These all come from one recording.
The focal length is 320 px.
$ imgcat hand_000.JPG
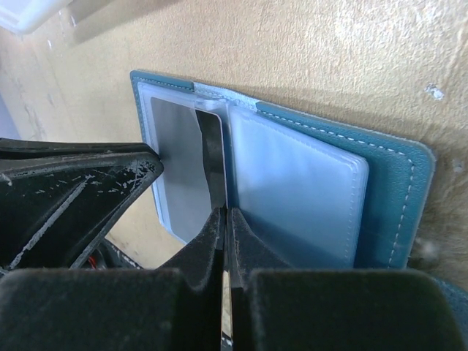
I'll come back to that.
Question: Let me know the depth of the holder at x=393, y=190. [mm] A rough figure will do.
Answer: 87

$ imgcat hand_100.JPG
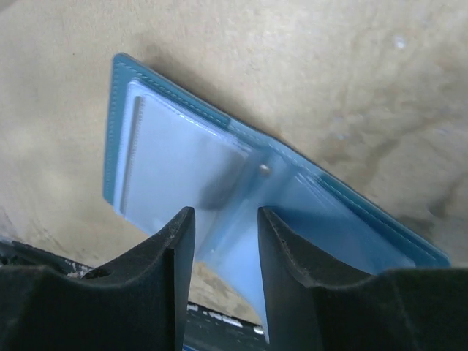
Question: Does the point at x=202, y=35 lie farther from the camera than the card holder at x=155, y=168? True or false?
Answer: false

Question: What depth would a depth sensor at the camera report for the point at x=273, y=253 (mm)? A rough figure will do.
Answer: 100

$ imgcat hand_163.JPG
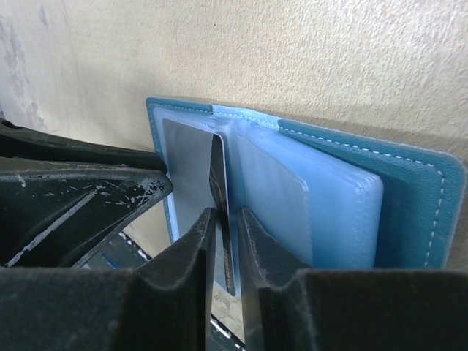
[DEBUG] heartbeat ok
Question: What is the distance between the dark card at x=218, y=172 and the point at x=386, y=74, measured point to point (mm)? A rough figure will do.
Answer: 76

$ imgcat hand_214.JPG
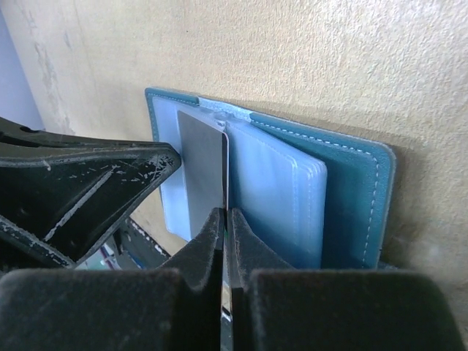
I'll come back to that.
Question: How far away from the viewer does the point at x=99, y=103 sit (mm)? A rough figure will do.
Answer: 288

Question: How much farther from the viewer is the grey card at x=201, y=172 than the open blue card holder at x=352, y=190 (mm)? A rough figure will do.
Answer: 65

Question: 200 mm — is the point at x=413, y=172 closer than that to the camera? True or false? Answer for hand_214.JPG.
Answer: true

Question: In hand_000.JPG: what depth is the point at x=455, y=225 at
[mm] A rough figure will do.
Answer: 85

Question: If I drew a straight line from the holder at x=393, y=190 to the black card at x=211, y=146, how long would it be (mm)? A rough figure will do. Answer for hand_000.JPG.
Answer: 76

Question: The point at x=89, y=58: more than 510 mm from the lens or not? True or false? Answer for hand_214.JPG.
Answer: false

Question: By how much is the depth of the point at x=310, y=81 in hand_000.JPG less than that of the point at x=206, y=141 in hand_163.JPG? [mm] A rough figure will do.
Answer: 41

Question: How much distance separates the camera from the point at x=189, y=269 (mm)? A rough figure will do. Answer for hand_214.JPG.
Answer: 77

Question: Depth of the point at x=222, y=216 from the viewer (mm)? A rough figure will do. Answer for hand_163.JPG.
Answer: 147

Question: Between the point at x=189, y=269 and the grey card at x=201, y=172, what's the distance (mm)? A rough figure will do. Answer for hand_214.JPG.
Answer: 91

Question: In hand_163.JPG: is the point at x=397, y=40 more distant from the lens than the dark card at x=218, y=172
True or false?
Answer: false

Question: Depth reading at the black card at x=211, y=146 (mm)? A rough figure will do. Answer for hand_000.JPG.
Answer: 138

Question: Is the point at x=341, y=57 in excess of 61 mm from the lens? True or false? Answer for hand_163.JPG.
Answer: true

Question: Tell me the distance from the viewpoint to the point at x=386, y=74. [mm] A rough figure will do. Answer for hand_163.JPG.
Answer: 90

